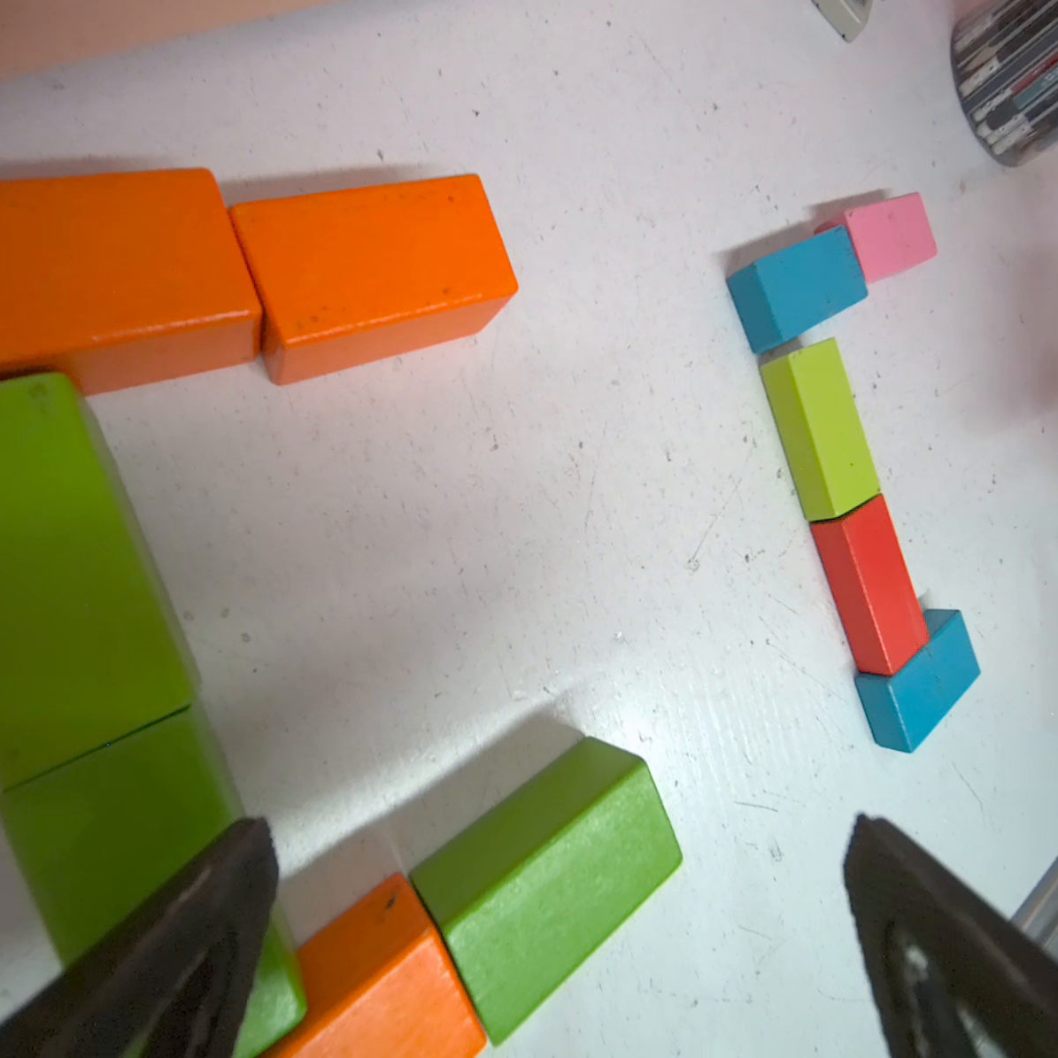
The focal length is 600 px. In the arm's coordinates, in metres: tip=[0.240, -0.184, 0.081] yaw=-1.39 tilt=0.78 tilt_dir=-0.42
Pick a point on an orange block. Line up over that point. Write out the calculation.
Orange block: at (382, 980)
Going straight down, the gripper lands at: (428, 764)
Gap right in the picture ≈ -0.017 m
Gap up in the picture ≈ -0.030 m
Picture right, in the arm's axes = (cos(yaw), sin(yaw)) = (cos(-1.39), sin(-1.39)) = (0.180, -0.984)
Picture up, in the arm's axes = (-sin(yaw), cos(yaw)) = (0.984, 0.180)
Move = gap right × picture right + gap up × picture up = -0.017 × (0.180, -0.984) + (-0.030) × (0.984, 0.180) = (-0.033, 0.011) m
New position = tip + move = (0.240, -0.184) + (-0.033, 0.011) = (0.207, -0.173) m
Distance to move = √((-0.033)² + 0.011²) = 0.035 m
Lined up before moving (within 0.02 m)? 0.035 ≥ 0.02, so no
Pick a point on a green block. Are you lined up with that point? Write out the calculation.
Green block: at (547, 879)
Going straight down, the gripper lands at: (428, 764)
Gap right in the picture ≈ 0.020 m
Gap up in the picture ≈ -0.020 m
Picture right, in the arm's axes = (cos(yaw), sin(yaw)) = (cos(-1.39), sin(-1.39)) = (0.180, -0.984)
Picture up, in the arm's axes = (-sin(yaw), cos(yaw)) = (0.984, 0.180)
Move = gap right × picture right + gap up × picture up = 0.020 × (0.180, -0.984) + (-0.020) × (0.984, 0.180) = (-0.016, -0.023) m
New position = tip + move = (0.240, -0.184) + (-0.016, -0.023) = (0.224, -0.207) m
Distance to move = √((-0.016)² + (-0.023)²) = 0.028 m
Lined up (within 0.02 m)? 0.028 ≥ 0.02, so no
